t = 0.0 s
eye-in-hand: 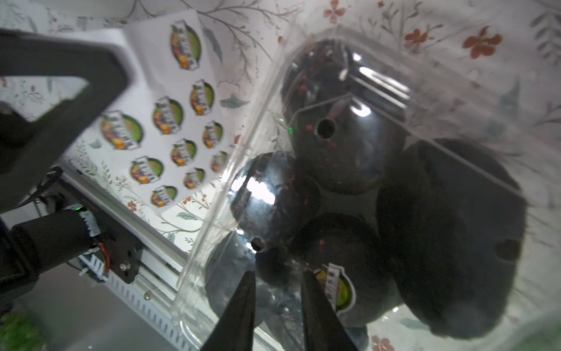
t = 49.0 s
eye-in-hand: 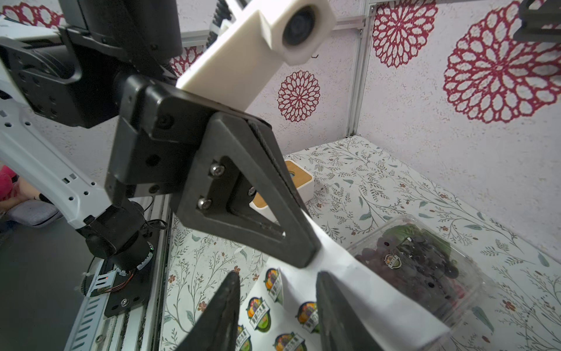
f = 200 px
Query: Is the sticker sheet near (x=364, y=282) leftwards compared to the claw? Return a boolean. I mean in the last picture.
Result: false
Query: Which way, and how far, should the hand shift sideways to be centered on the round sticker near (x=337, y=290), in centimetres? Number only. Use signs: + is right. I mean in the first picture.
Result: +3
